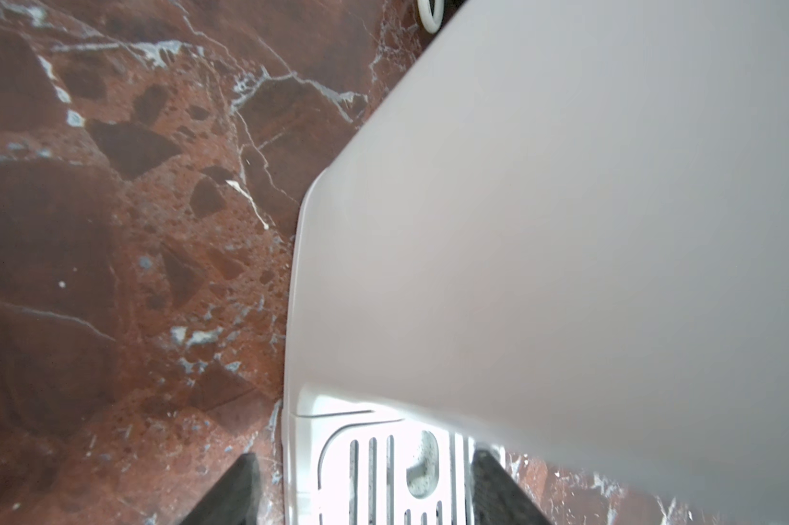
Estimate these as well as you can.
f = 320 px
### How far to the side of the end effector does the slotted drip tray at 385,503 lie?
Something like 1.0 centimeters to the right.

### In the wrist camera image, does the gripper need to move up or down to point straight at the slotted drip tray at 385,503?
Shift down, then it points at the slotted drip tray at 385,503.

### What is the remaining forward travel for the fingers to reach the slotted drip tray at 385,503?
Close to 3.0 centimeters.

